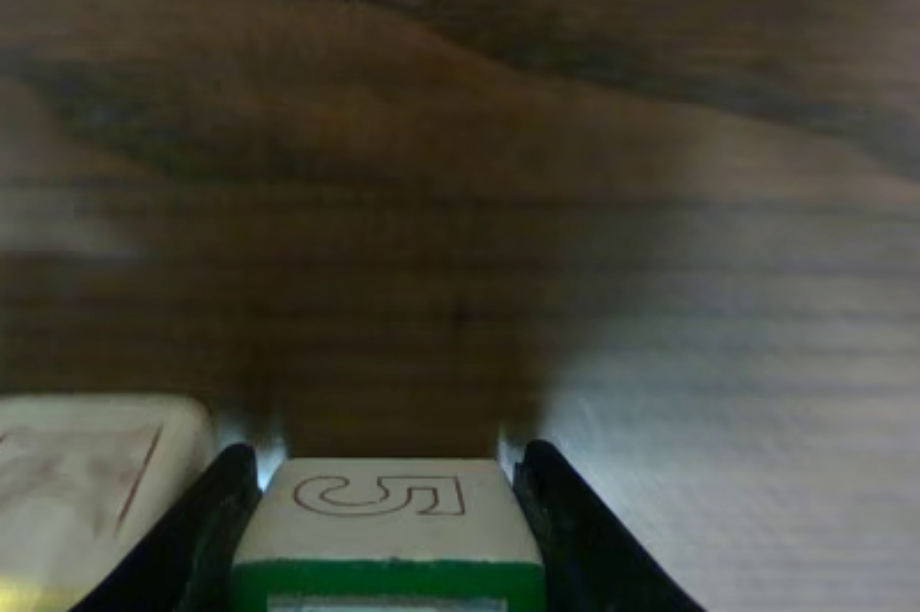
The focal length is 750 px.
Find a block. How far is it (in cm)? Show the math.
Position in the image: (385, 544)
Edge pixels: (240, 548), (537, 548)
Size in pixels = 537 - 240 = 297 px
True size ≈ 2.9 cm
Depth = focal length * true size / size in pixels = 750 * 2.9 / 297 = 7.3 cm
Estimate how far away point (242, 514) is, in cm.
8.2
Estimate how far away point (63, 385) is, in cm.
9.8
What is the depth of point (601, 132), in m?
0.08
